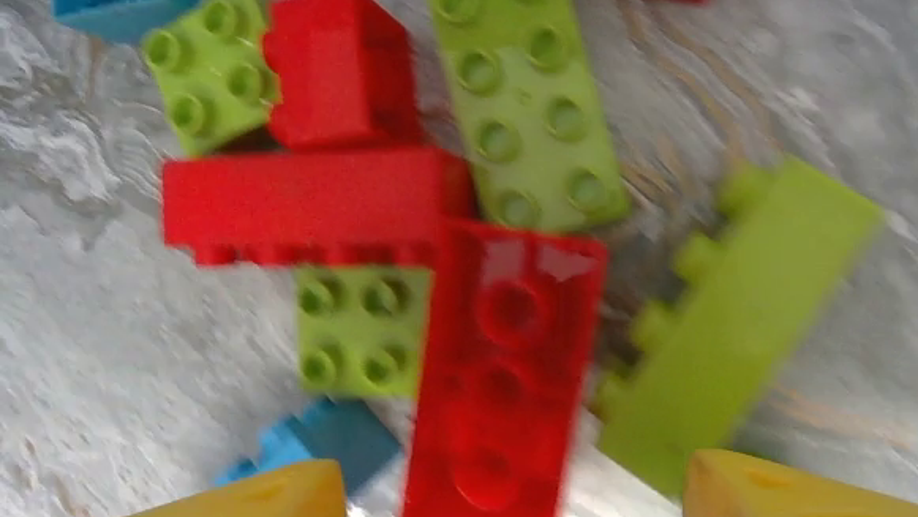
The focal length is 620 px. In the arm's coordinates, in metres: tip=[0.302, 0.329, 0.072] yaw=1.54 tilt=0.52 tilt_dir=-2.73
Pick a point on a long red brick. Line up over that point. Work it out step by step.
Long red brick: at (506, 391)
Spot straight below the gripper: (544, 438)
Gap right in the picture ≈ -0.007 m
Gap up in the picture ≈ 0.009 m
Picture right, in the arm's axes = (cos(yaw), sin(yaw)) = (cos(1.54), sin(1.54)) = (0.031, 1.000)
Picture up, in the arm's axes = (-sin(yaw), cos(yaw)) = (-1.000, 0.031)
Move = gap right × picture right + gap up × picture up = -0.007 × (0.031, 1.000) + 0.009 × (-1.000, 0.031) = (-0.009, -0.007) m
Target = tip + move = (0.302, 0.329) + (-0.009, -0.007) = (0.293, 0.322) m
Length of the move = √((-0.009)² + (-0.007)²) = 0.011 m
Lined up already (within 0.02 m)? 0.011 < 0.02, so yes
